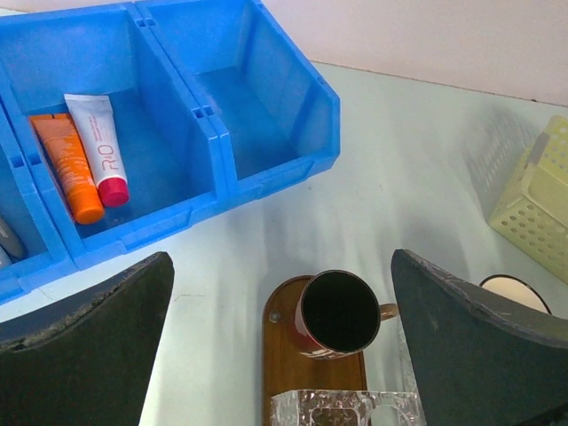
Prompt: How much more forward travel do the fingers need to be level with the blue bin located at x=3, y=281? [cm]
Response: 7.3 centimeters forward.

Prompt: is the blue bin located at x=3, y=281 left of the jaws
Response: Yes

